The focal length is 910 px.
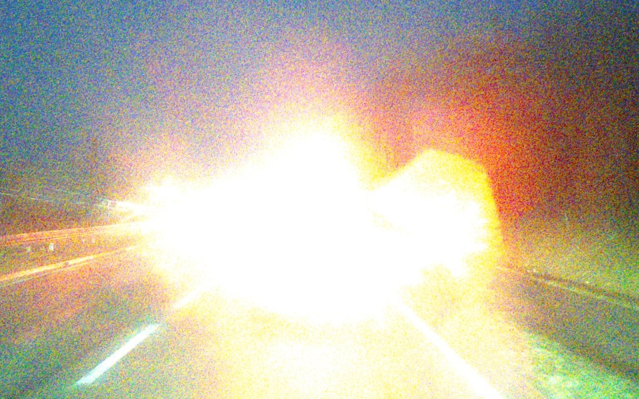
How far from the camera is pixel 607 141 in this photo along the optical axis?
24073 millimetres

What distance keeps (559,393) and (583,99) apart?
21213 mm

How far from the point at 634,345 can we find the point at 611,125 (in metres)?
14.3

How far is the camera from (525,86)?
4122 centimetres

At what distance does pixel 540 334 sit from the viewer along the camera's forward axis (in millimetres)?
10132

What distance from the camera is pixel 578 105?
88.8 ft

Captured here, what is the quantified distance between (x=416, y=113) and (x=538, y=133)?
21740 millimetres

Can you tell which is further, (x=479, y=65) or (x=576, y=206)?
(x=479, y=65)

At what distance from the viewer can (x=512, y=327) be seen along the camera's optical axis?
11.0 metres

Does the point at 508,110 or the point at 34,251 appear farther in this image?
the point at 508,110

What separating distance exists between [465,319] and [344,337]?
179 centimetres

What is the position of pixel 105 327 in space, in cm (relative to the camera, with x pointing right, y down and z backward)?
(-274, 156, -1175)

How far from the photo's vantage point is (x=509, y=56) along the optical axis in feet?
135

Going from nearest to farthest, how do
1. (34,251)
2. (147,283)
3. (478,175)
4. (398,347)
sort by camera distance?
(398,347) < (147,283) < (34,251) < (478,175)

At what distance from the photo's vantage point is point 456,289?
16111mm

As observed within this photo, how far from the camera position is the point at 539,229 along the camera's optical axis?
31950 millimetres

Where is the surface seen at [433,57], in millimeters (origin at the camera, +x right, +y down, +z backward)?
(6821, -8083, -54277)

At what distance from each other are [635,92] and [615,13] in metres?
2.34

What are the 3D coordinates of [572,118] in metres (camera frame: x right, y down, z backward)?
(7.63, -2.32, -27.40)

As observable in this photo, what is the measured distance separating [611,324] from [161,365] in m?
6.13

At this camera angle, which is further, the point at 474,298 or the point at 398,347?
the point at 474,298

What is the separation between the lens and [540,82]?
3658 cm

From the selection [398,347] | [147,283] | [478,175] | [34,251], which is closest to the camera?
[398,347]
